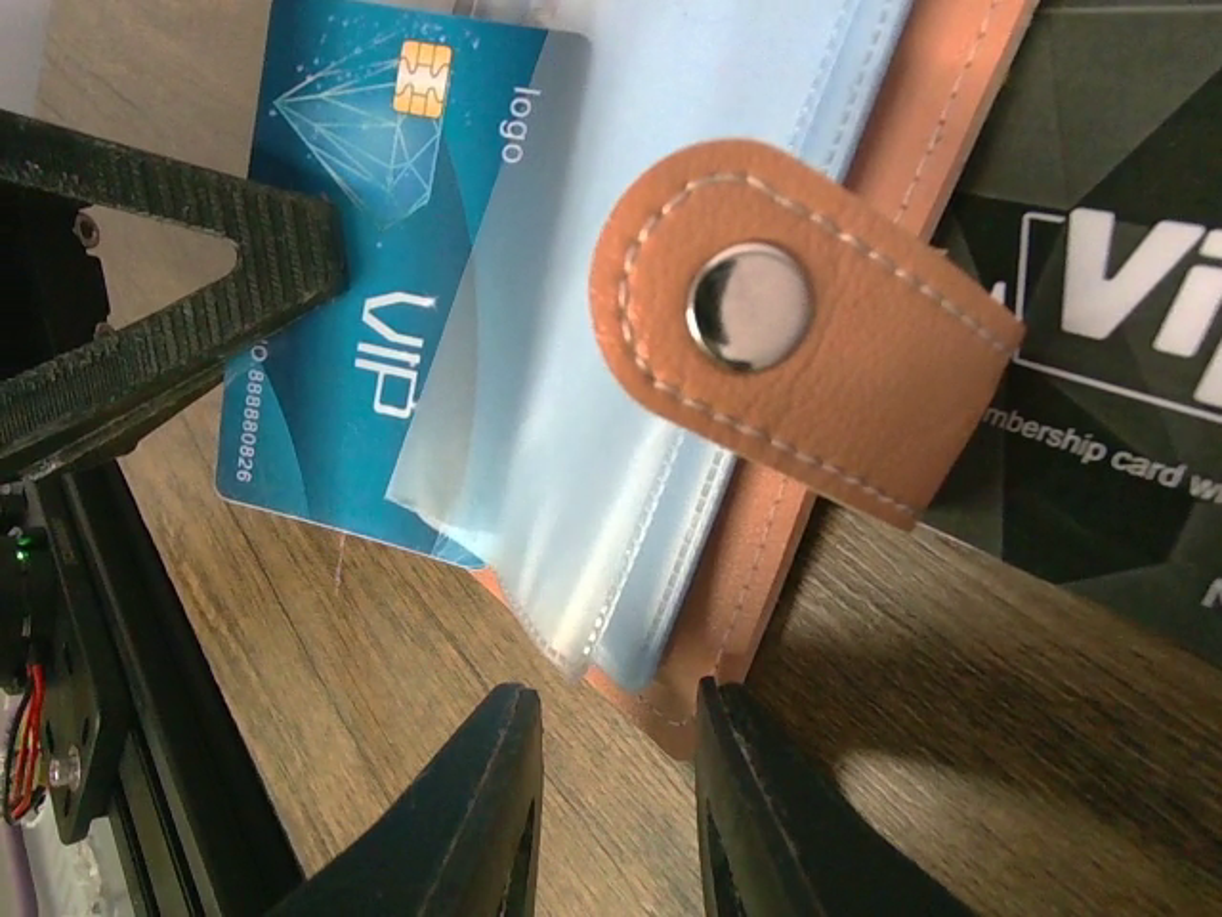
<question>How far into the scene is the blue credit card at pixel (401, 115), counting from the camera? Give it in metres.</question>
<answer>Its depth is about 0.115 metres.</answer>
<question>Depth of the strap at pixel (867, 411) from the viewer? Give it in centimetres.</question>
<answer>About 6.3 centimetres.</answer>
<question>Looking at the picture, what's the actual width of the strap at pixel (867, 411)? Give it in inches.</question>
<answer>Around 0.8 inches, I'd say.</answer>
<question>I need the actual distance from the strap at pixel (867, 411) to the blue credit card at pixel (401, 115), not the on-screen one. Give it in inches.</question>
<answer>About 3.5 inches, straight-line.</answer>
